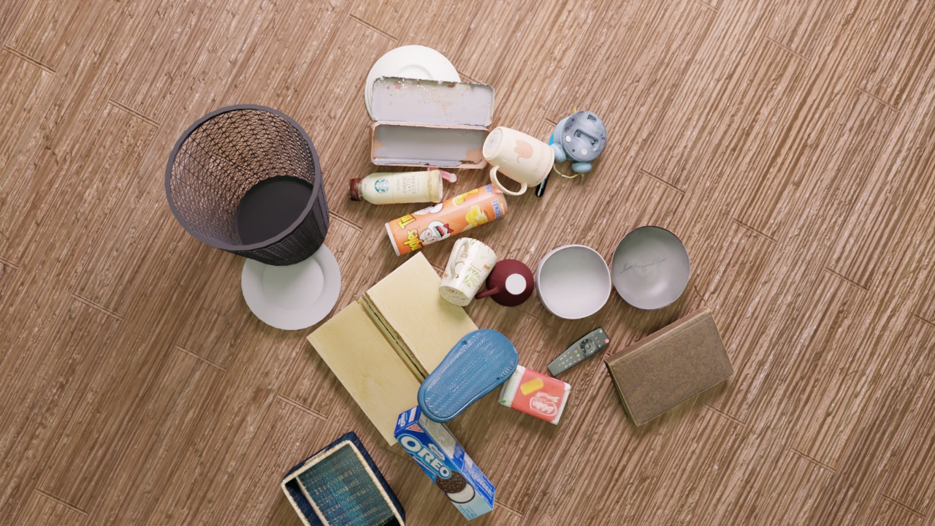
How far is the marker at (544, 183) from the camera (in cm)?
122.4
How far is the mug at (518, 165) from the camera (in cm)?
116.5
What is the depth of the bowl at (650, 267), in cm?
121.5
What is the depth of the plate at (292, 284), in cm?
119.3
